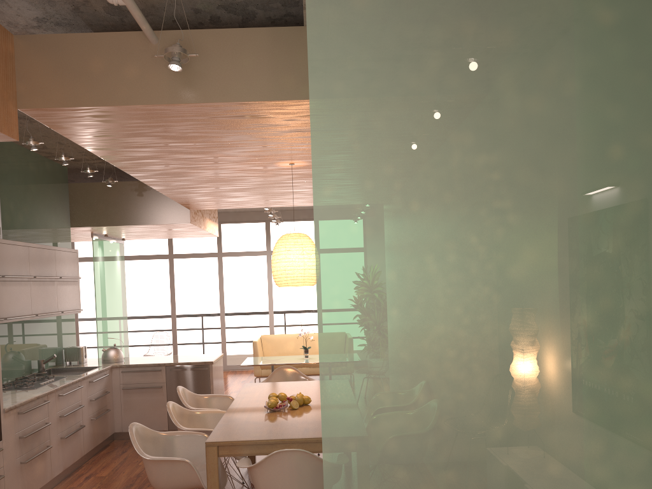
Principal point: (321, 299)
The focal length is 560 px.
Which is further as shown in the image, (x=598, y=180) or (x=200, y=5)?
(x=200, y=5)

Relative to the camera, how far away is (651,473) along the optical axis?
2.10m

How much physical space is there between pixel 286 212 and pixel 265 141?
7784 mm

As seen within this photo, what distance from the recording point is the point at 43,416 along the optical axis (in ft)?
16.3

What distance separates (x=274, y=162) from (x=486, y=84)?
279cm

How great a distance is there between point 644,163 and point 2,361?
576 cm

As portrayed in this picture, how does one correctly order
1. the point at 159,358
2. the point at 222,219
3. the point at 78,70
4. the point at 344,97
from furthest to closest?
1. the point at 222,219
2. the point at 159,358
3. the point at 78,70
4. the point at 344,97

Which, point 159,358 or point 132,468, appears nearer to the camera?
point 132,468

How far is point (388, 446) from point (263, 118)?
219cm

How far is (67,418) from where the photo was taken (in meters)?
5.46

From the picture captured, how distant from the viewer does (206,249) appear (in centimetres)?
1173

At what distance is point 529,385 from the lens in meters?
2.09

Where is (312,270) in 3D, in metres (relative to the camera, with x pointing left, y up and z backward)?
(0.08, 0.23, -4.63)

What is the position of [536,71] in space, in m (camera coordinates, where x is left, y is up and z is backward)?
(-0.79, 0.83, -2.06)

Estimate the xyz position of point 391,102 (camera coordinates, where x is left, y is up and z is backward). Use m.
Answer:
(-0.25, 0.72, -2.05)

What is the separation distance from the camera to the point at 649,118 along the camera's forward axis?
2066mm

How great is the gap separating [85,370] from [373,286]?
546 cm

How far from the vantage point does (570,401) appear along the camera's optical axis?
6.87 feet

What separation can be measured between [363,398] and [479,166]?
956 mm

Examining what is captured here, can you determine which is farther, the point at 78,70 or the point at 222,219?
the point at 222,219

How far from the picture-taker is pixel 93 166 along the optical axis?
7290 millimetres

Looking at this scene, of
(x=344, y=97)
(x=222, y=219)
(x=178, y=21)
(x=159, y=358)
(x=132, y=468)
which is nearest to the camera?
(x=344, y=97)

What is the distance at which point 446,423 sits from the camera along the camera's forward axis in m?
2.09
